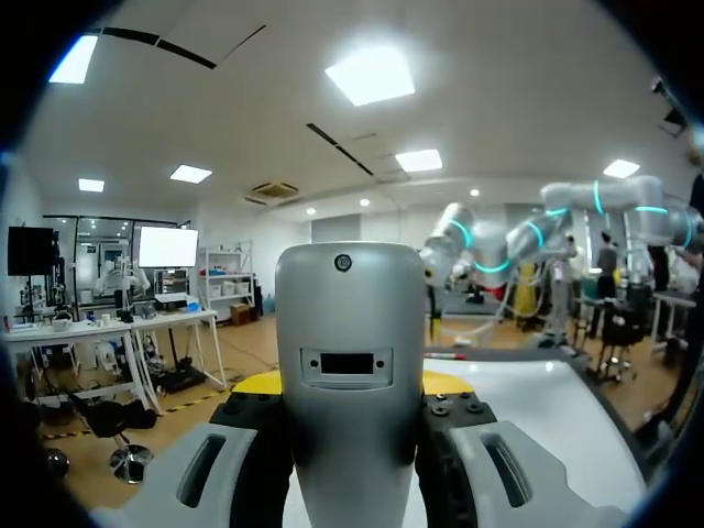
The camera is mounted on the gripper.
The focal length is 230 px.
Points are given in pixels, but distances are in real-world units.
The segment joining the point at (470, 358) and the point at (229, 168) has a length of 366.2 cm.
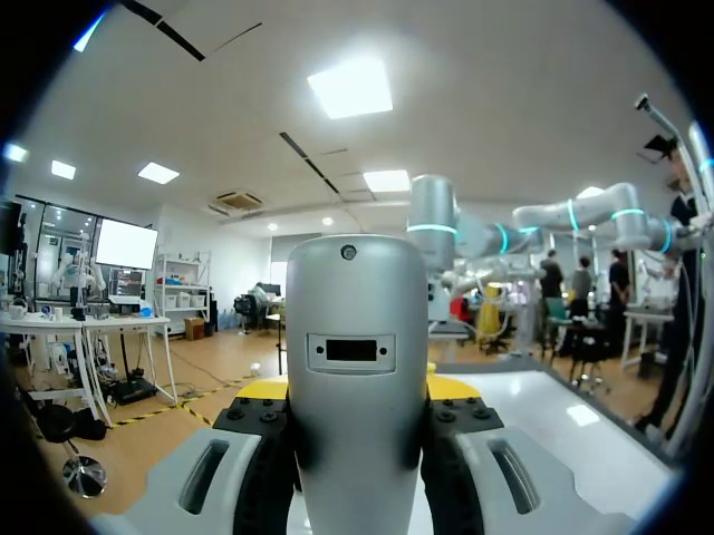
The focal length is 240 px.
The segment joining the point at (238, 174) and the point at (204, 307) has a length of 268.3 cm.
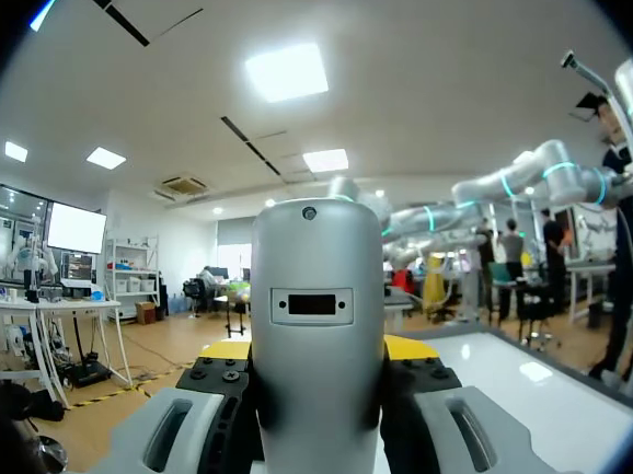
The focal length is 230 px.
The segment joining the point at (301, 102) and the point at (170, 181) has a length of 284.4 cm.
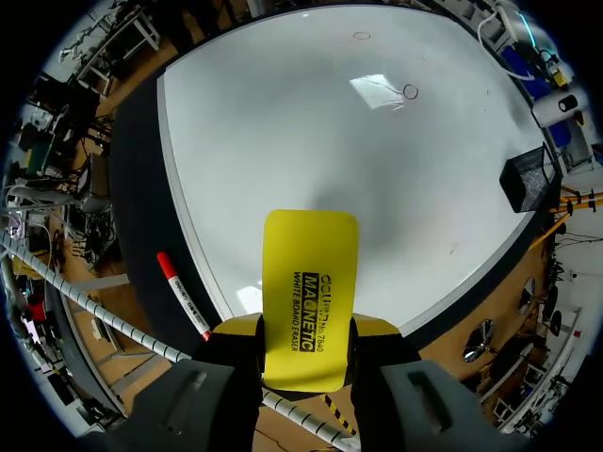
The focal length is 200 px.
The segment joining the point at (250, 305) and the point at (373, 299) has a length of 13.5 cm.
